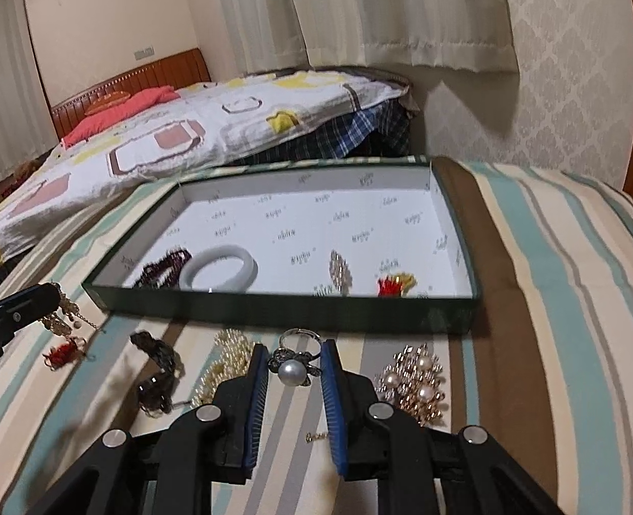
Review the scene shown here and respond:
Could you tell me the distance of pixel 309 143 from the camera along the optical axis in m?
0.822

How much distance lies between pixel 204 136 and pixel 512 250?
0.715m

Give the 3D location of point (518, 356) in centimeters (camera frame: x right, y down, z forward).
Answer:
(13.1, 6.0, 16.2)

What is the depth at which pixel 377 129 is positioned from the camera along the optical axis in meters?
0.809

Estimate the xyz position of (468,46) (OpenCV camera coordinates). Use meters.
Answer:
(0.376, -0.511, 0.557)

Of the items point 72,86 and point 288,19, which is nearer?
point 288,19

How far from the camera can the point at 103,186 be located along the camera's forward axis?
0.565m

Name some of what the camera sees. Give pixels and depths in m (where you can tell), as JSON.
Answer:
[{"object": "striped cloth", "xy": [530, 335], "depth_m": 0.171}, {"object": "pearl cluster brooch", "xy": [413, 380], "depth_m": 0.153}, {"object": "dark chain", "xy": [157, 376]}, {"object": "small gold pin", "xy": [317, 436], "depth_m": 0.148}, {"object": "gold chain", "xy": [64, 322]}, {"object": "pearl ring", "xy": [293, 370]}]

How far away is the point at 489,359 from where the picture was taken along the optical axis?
166 mm

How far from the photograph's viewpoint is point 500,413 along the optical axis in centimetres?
13.7

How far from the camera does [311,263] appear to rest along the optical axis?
263 mm

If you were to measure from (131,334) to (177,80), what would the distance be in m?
2.694

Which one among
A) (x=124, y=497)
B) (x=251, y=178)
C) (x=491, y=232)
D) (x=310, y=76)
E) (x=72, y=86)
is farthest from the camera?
(x=72, y=86)

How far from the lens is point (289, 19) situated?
104.5cm

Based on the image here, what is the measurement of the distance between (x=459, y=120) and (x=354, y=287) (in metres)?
0.826

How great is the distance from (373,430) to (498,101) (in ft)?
2.933

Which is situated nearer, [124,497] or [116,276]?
[124,497]

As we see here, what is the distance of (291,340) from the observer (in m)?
0.203
